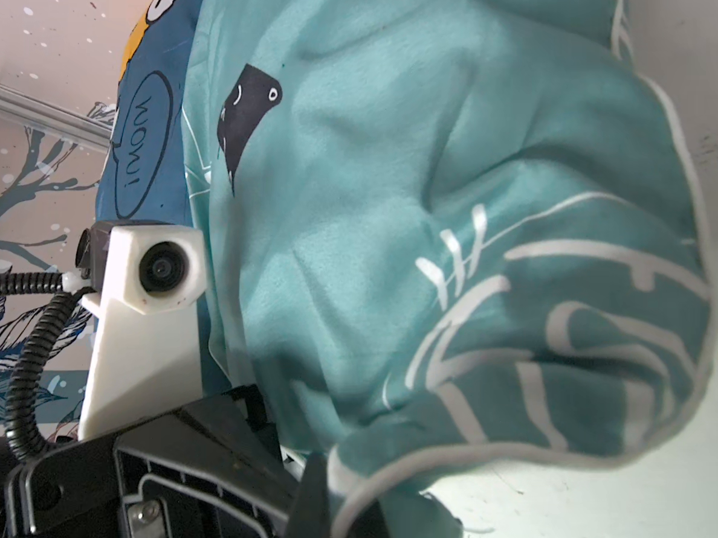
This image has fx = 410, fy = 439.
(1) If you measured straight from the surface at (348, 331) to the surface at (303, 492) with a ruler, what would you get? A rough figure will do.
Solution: That's roughly 0.09 m.
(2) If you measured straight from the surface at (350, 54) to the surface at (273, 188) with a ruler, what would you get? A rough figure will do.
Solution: That's roughly 0.07 m.
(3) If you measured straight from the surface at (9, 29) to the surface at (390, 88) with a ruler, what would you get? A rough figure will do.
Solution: That's roughly 0.82 m.
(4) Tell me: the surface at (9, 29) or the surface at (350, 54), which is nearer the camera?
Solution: The surface at (350, 54) is closer.
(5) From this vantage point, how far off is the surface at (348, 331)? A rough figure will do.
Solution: Estimated at 0.16 m.
